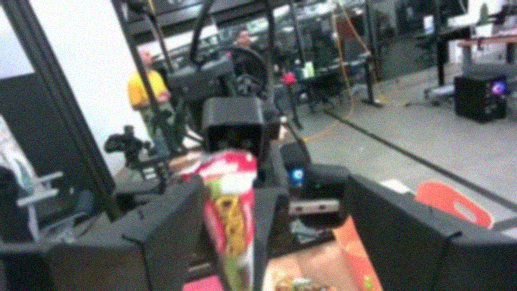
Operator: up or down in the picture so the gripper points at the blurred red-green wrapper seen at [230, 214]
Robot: down
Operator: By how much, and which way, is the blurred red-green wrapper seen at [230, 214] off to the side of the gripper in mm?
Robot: left: 23 mm
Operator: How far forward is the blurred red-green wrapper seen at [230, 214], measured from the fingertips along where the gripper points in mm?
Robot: 12 mm
